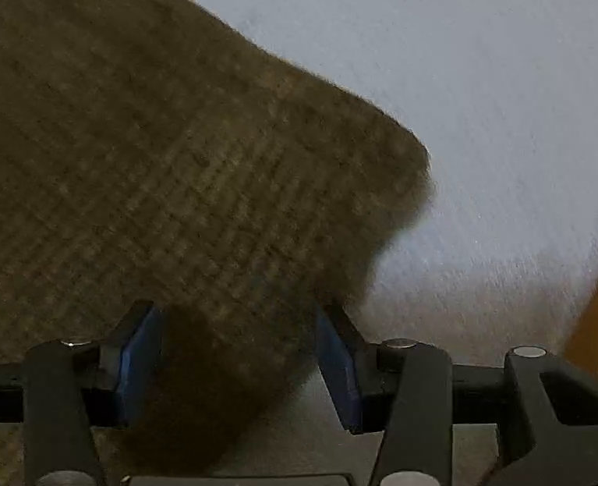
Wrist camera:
Prompt: Between the point at (589, 475) and the point at (60, 133), what's closest to the camera?
Response: point at (589, 475)

Prompt: I'd like to know the distance between the point at (578, 275) and the pants at (58, 125). Give it in centimeters. Number only.
Response: 20.6

Prompt: How far are the point at (421, 225) and the point at (397, 328) from each other? Give it in centimeters. Number only.
Response: 4.0

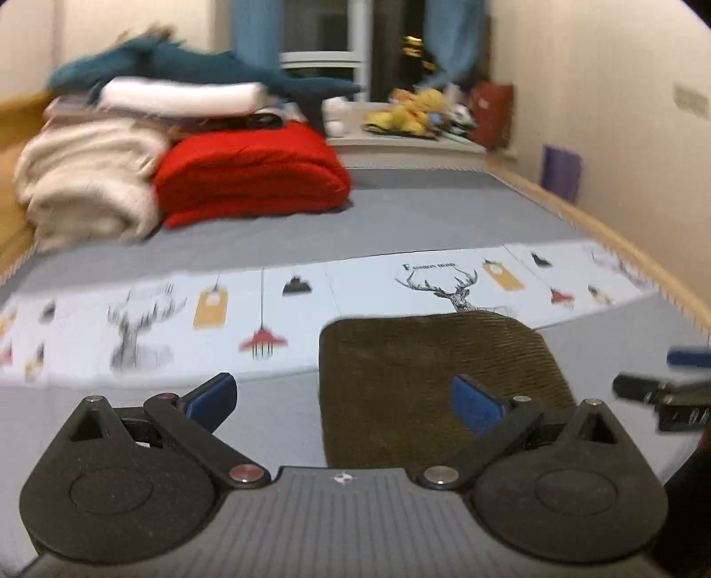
Prompt: Between the printed cloth strip at (365, 289) and the point at (271, 258), what's closest to the camera?
Response: printed cloth strip at (365, 289)

Prompt: I'd like to know the distance between the point at (572, 239) and the printed cloth strip at (365, 289). Give it in centimeters. Number only.
Response: 75.1

Prompt: How far are the point at (362, 175) and the point at (215, 543) from each other? Give it in centimeters. Number only.
Response: 144.9

